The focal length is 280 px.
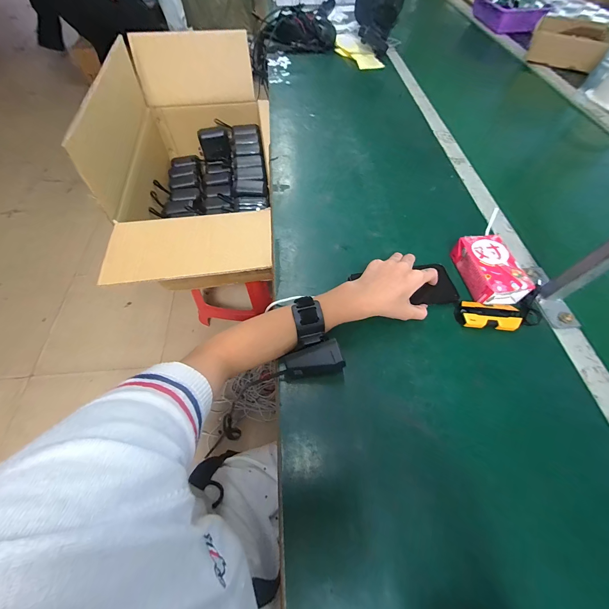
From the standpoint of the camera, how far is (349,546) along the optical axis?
0.271 metres

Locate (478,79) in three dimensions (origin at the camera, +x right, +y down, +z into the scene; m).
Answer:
(0.683, -0.885, 1.098)

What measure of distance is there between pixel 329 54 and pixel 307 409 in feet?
3.683

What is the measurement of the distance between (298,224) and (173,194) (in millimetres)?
598

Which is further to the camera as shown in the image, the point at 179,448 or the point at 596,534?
the point at 596,534

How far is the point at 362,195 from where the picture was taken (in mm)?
537

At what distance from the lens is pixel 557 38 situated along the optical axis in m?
0.892

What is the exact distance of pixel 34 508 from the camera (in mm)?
116

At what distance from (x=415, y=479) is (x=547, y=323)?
0.305 meters

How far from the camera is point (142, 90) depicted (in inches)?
32.09

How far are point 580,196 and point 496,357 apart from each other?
0.709 metres

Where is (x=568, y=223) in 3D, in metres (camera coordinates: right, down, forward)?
(0.684, -0.210, 0.722)

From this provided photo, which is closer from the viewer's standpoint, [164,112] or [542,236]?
[542,236]

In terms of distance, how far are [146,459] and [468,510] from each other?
31.8 centimetres

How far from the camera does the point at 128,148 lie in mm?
682

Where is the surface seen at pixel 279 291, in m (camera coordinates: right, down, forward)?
(-0.038, -0.019, 0.426)

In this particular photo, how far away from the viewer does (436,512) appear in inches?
11.54

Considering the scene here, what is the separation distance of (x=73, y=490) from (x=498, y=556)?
370 mm

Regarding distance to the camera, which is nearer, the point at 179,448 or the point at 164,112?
the point at 179,448

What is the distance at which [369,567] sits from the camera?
267 mm

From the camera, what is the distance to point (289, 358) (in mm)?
342

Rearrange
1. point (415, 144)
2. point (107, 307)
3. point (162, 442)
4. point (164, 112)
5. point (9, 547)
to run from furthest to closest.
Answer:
point (107, 307) → point (164, 112) → point (415, 144) → point (162, 442) → point (9, 547)

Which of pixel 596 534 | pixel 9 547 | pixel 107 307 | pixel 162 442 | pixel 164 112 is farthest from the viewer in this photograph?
pixel 107 307
